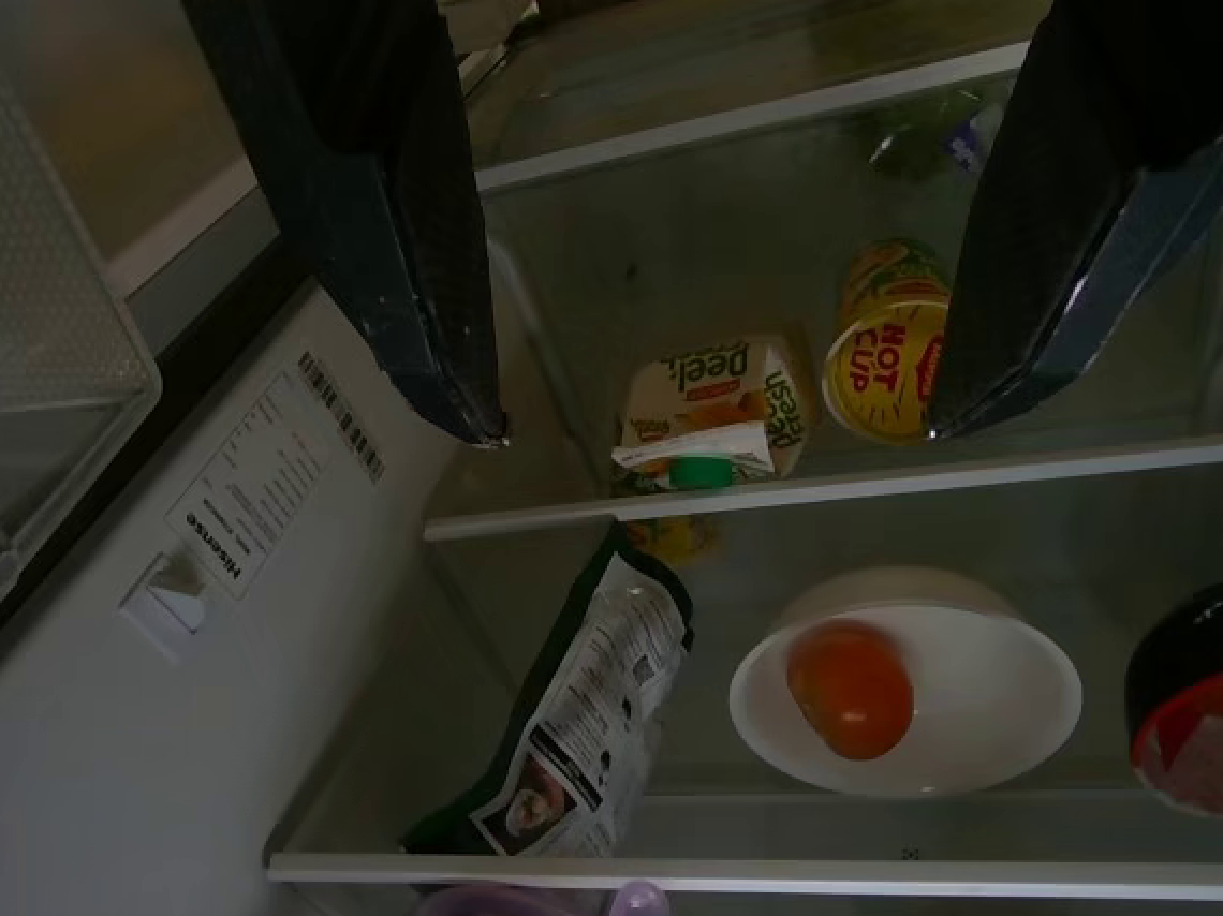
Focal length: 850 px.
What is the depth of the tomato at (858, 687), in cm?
42.5
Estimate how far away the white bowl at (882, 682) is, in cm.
39.8
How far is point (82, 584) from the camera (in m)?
0.28
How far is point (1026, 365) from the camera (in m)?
0.09
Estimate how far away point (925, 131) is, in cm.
50.7
